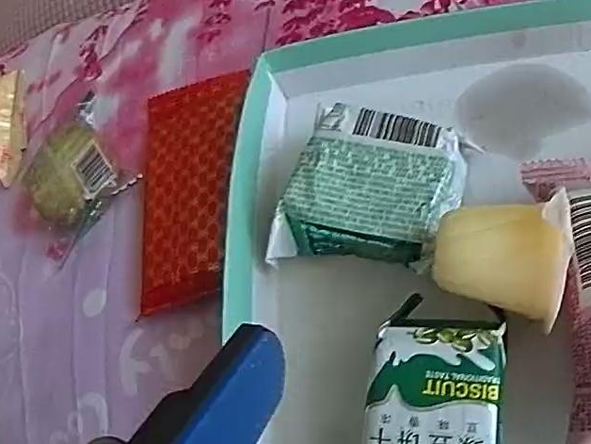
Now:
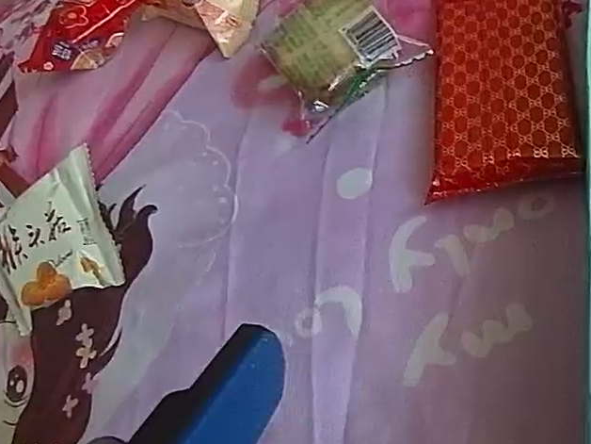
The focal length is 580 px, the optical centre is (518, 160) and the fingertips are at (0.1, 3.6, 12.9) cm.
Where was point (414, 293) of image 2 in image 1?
[139, 396]
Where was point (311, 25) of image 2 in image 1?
[52, 162]
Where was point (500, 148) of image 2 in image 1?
[183, 267]
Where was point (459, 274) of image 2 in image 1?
[167, 378]
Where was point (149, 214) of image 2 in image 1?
out of view
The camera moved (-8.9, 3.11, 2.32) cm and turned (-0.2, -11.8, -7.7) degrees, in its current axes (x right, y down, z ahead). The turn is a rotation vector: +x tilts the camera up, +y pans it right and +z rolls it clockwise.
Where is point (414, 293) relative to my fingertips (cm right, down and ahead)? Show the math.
Match in image 1: (139, 396)
Lens distortion: too large to triangulate
Estimated depth ≈ 18.9 cm
Right of the camera ≈ -3.5 cm
Down from the camera ≈ 4.5 cm
Offset = (right, down, depth) − fingertips = (-3.5, 4.5, 18.9) − (0.1, 3.6, 12.9) = (-3.6, 0.9, 6.0) cm
Between the fingers? no
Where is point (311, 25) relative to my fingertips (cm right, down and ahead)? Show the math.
Match in image 1: (52, 162)
Lens distortion: too large to triangulate
Estimated depth ≈ 23.9 cm
Right of the camera ≈ -9.1 cm
Down from the camera ≈ -5.9 cm
Offset = (right, down, depth) − fingertips = (-9.1, -5.9, 23.9) − (0.1, 3.6, 12.9) = (-9.2, -9.5, 11.0) cm
Between the fingers? no
